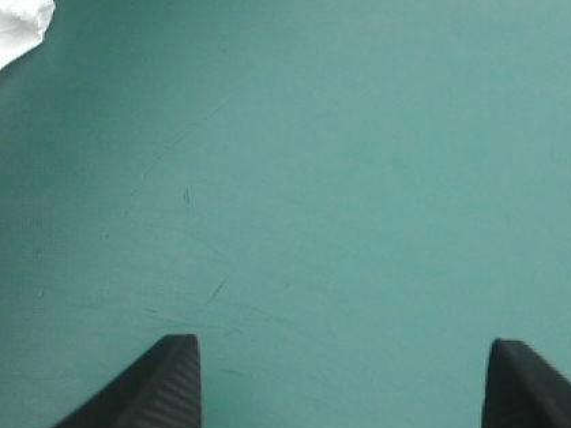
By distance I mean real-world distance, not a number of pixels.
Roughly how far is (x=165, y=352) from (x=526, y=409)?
0.185 ft

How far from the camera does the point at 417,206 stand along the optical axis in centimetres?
41.0

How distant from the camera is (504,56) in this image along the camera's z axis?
1.475 feet

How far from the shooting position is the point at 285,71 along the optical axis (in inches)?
16.44

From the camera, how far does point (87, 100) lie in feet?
1.281

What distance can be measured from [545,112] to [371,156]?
13.1 centimetres

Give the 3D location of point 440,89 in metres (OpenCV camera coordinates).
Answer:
(0.102, -0.082, 0.435)

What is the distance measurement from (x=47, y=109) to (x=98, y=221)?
0.228ft

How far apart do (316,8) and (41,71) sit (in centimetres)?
17.0

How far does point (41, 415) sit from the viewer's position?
34.5cm

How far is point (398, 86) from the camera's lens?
429 millimetres

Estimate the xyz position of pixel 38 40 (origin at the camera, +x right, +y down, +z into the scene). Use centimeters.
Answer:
(-13.7, -9.8, 39.1)

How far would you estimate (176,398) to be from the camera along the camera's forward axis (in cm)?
10.6

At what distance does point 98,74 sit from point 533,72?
0.282 meters

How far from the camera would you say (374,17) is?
1.441 ft

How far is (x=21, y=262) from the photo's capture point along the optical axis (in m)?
0.362

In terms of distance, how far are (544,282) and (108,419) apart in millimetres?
370

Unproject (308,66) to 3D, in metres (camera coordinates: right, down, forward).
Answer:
(0.015, -0.093, 0.421)
